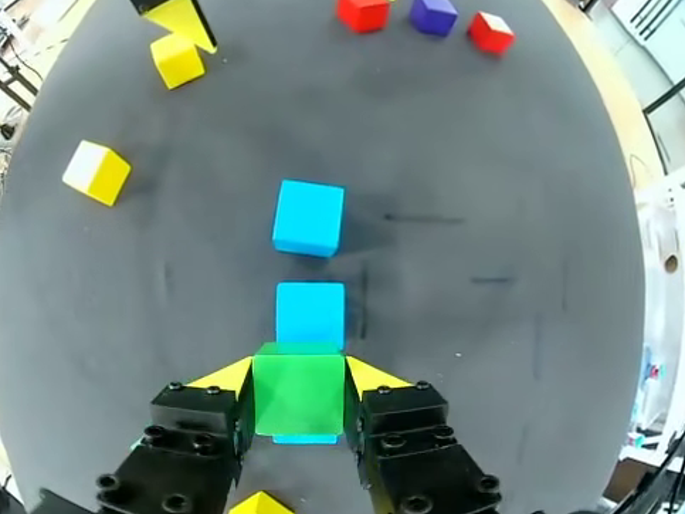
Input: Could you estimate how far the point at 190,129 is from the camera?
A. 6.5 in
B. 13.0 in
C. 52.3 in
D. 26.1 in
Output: A
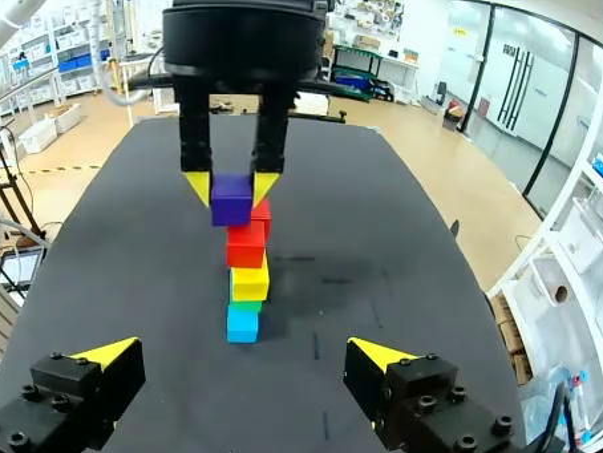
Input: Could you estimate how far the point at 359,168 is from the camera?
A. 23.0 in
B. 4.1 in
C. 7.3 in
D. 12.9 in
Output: A
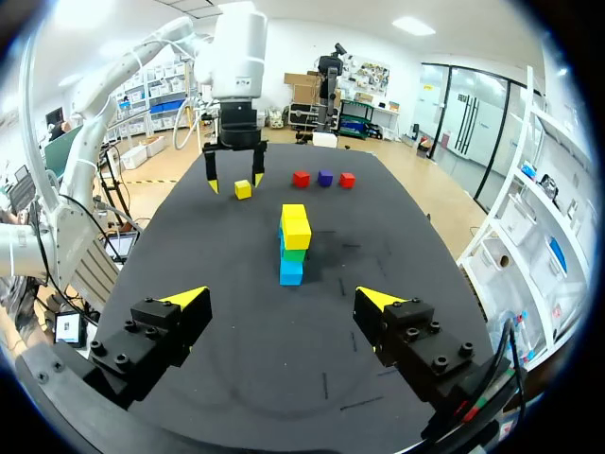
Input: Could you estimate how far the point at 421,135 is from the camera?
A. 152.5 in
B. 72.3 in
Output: A
